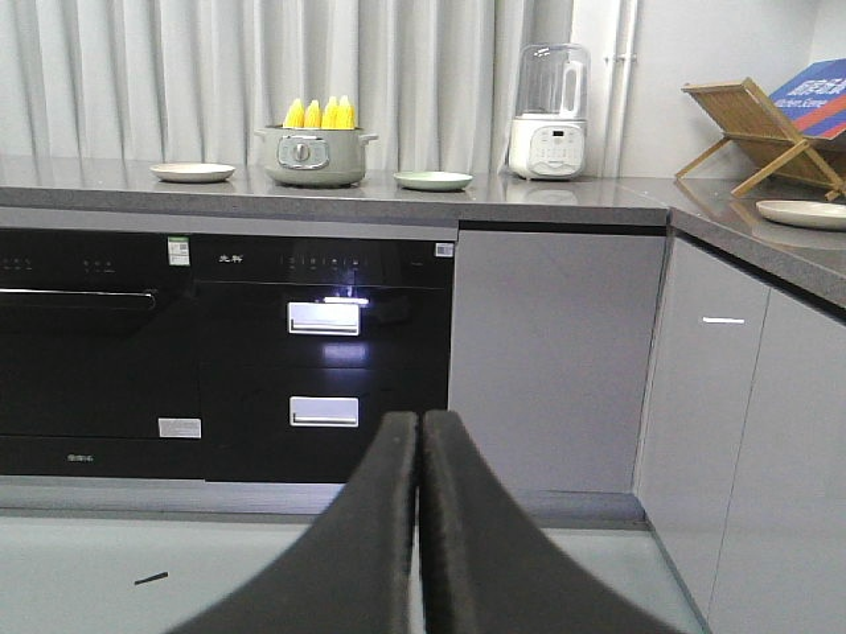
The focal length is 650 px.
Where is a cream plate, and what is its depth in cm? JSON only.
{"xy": [175, 172], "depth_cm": 153.8}
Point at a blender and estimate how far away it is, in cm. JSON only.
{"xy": [550, 124], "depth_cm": 178.9}
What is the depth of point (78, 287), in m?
1.487
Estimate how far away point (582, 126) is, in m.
1.808
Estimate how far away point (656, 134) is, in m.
1.996
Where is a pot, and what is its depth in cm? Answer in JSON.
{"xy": [319, 157], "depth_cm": 150.1}
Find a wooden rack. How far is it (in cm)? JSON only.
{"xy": [742, 108], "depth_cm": 164.7}
